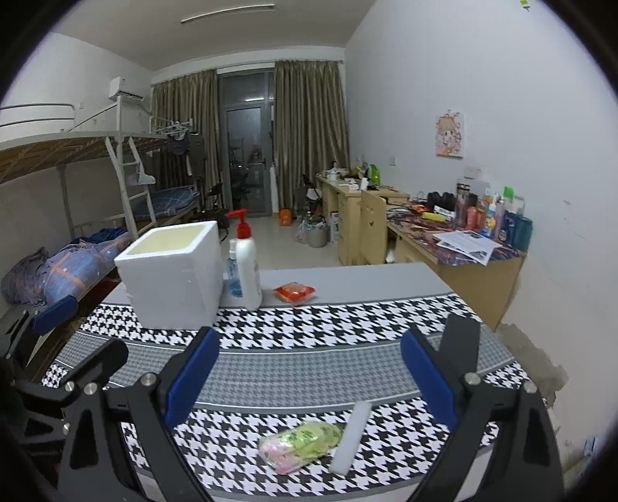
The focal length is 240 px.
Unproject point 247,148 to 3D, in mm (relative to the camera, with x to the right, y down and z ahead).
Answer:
(-1031, -1917, 3552)

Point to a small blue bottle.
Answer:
[233, 276]

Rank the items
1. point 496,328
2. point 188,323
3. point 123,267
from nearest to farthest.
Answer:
point 123,267
point 188,323
point 496,328

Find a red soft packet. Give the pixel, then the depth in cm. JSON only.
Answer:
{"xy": [296, 292], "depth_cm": 48.3}

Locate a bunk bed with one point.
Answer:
(66, 196)

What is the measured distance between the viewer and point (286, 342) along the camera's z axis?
0.386 meters

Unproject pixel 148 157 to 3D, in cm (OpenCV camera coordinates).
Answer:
(-274.4, -181.2, 306.7)

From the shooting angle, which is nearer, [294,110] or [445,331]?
[445,331]

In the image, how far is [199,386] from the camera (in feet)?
0.272

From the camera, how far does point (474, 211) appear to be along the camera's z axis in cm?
93.2

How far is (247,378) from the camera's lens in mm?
312

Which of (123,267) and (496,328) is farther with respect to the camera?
(496,328)

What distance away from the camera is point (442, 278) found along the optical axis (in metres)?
0.696

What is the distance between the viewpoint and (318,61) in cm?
283.6

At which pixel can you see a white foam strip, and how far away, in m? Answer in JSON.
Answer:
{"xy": [352, 438], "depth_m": 0.216}

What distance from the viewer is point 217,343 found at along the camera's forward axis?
0.107 m

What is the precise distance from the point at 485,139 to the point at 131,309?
163.2cm

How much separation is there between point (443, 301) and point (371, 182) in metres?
2.446

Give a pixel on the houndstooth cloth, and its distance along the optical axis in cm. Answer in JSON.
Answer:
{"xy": [309, 328], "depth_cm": 41.7}

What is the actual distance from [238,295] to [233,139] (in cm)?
380.7

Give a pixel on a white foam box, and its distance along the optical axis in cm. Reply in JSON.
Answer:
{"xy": [172, 274], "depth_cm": 34.7}

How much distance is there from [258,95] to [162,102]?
5.674 feet

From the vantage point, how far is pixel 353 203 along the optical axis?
1.818 metres
